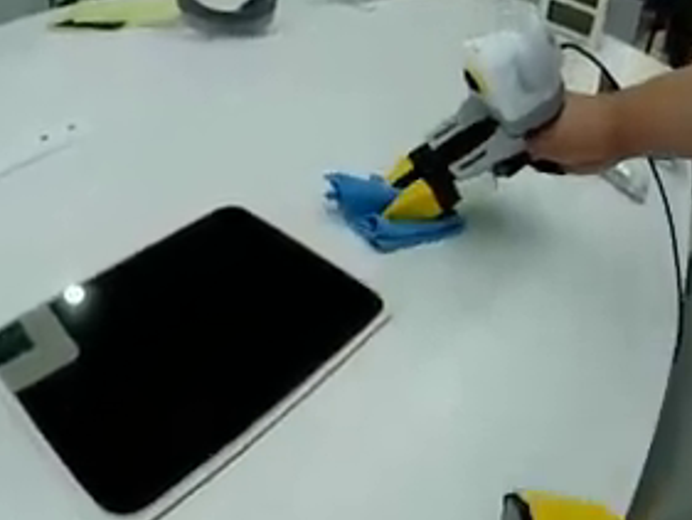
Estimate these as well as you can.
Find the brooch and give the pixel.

This photo doesn't show any brooch.

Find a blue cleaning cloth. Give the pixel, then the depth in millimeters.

(373, 218), 427mm

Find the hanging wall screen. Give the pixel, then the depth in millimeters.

No hanging wall screen in view, so I can't say.

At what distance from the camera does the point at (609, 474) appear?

291mm

